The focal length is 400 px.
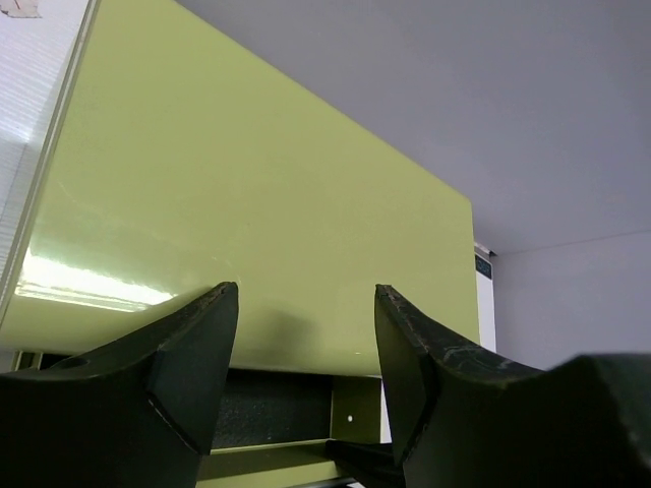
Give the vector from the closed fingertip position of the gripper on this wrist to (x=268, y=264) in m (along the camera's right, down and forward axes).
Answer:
(-0.016, -0.009, 0.022)

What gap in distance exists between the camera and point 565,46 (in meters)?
0.38

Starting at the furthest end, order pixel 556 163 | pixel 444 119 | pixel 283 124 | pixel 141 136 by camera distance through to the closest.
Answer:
1. pixel 556 163
2. pixel 444 119
3. pixel 283 124
4. pixel 141 136

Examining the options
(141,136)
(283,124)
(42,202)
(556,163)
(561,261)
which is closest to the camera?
(42,202)

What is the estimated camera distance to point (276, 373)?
307mm

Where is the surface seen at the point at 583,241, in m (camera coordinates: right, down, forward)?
(0.513, -0.012, 0.764)

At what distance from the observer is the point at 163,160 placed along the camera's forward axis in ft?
0.48

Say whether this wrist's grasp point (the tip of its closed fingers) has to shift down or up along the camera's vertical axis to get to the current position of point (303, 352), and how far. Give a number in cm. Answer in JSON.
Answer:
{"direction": "down", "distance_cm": 3.0}

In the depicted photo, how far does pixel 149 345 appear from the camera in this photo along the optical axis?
0.284 feet

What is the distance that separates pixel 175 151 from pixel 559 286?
82.4cm

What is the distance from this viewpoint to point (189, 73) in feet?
0.53

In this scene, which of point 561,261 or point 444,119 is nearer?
point 444,119

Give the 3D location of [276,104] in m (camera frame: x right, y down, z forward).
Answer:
(-0.020, -0.069, 0.191)

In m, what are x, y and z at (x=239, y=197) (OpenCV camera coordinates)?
(-0.033, -0.021, 0.167)

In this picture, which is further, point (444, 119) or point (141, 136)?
point (444, 119)

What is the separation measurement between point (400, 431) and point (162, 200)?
10.9 cm

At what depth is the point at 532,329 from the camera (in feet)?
2.58

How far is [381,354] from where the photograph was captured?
0.13 m

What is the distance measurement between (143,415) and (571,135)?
568mm

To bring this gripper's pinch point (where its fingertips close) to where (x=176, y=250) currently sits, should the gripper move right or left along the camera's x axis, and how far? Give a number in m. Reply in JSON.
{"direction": "left", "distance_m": 0.046}

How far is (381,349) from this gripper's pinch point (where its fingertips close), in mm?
37

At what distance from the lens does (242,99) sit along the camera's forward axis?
17.8 centimetres

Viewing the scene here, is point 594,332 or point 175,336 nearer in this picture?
point 175,336

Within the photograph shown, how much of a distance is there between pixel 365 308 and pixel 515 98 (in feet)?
1.20

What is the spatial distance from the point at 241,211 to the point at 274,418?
19.4 cm

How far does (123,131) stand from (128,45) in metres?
0.04

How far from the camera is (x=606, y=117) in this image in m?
0.46
